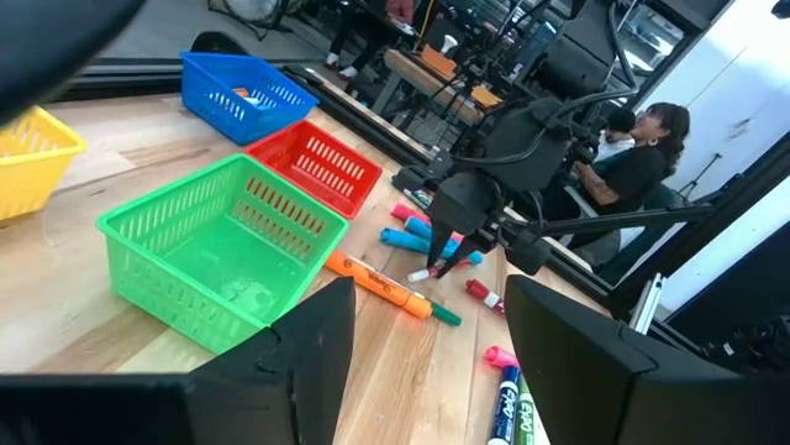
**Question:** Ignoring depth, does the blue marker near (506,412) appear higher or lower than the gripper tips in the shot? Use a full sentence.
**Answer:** In the shot, the blue marker near (506,412) appears lower than the gripper tips.

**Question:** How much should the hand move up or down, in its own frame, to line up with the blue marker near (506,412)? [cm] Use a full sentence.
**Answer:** For the arm to point straight at the blue marker near (506,412), its up/down shift in gripper coordinates is 20.5 centimeters down.

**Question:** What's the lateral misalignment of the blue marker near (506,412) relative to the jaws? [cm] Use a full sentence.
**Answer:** Measured sideways from the fingers, the position of the blue marker near (506,412) is 8.1 centimeters right.

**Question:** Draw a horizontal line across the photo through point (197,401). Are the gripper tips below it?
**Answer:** No.

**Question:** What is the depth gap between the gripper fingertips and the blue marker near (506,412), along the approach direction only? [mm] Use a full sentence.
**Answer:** The remaining forward travel before the fingers are even with the blue marker near (506,412) is 165 millimeters.

